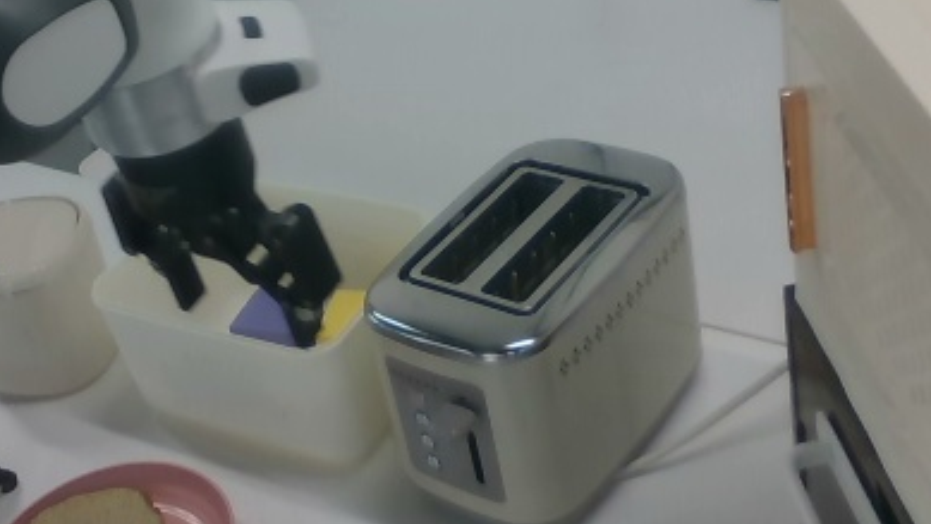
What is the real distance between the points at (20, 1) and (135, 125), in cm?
12.2
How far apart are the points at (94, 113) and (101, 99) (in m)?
0.015
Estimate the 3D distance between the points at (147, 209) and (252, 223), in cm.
5.9
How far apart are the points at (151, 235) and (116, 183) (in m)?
0.051
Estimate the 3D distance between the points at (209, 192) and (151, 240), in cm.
12.1
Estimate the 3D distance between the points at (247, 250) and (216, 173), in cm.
6.3
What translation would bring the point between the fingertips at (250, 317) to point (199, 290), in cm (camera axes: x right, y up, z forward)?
-3.3, 1.5, 2.5
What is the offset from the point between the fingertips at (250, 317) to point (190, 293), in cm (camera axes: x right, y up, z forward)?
-3.9, 1.4, 1.7
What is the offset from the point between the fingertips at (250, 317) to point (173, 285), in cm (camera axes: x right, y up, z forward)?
-4.8, 1.9, 0.3
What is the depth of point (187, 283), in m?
0.913
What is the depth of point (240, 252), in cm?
82.7
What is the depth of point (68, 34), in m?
0.651
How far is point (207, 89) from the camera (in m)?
0.742
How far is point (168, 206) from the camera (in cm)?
79.0
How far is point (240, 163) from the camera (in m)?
0.796
